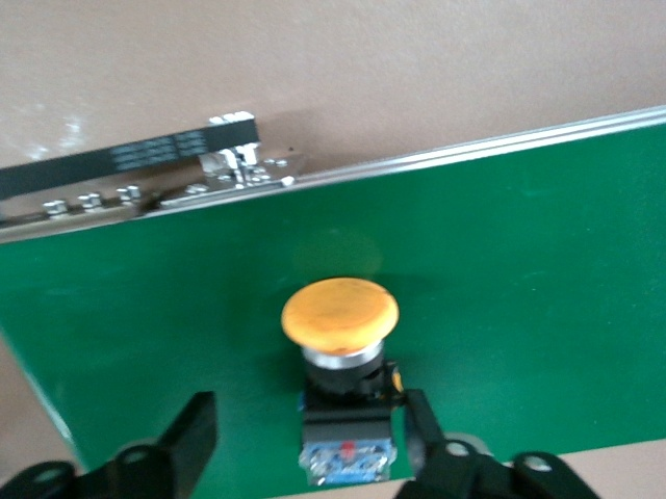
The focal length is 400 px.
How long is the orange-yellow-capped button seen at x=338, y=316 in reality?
4.1 cm.
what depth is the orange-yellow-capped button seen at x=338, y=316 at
14.0 cm.
